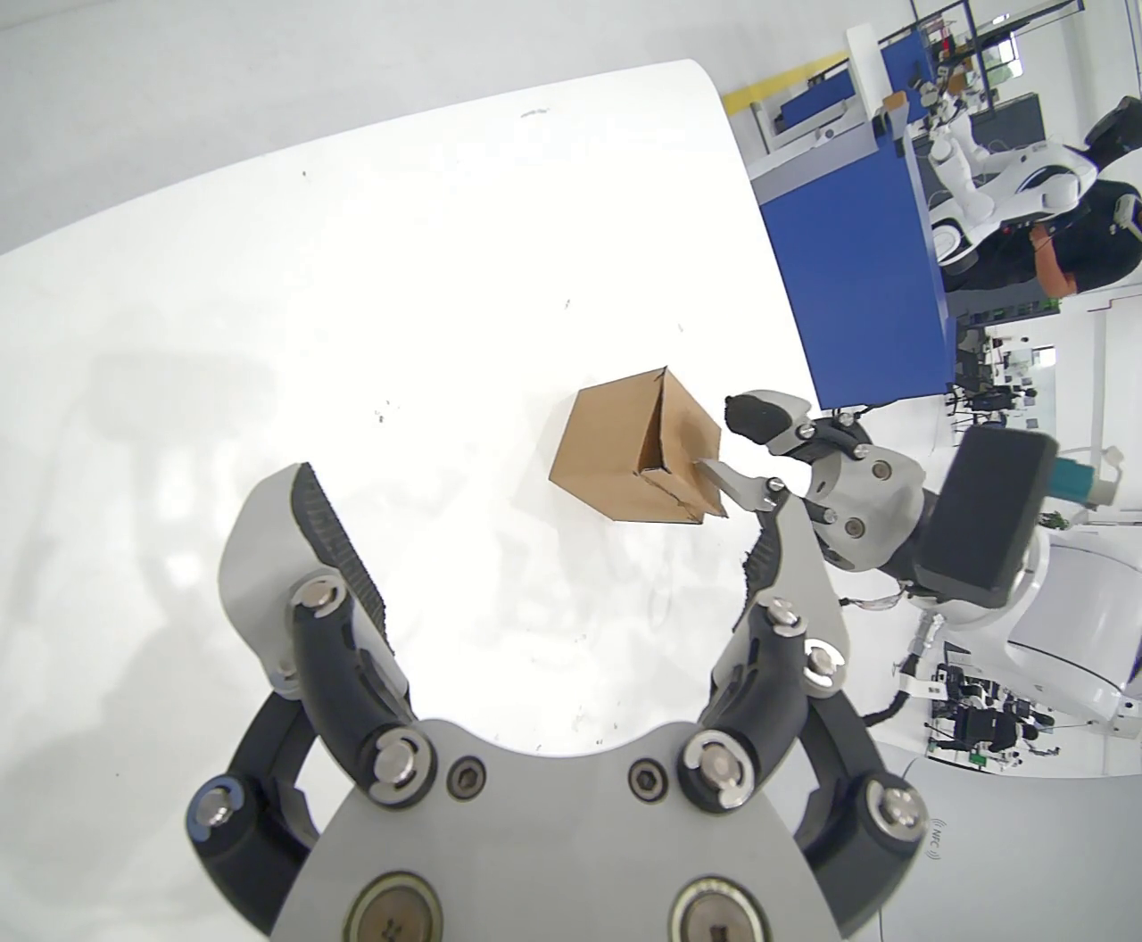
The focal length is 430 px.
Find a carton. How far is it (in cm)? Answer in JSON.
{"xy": [624, 440], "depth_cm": 27.9}
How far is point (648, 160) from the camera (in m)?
0.411
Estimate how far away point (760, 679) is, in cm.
6.7
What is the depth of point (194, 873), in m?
0.172
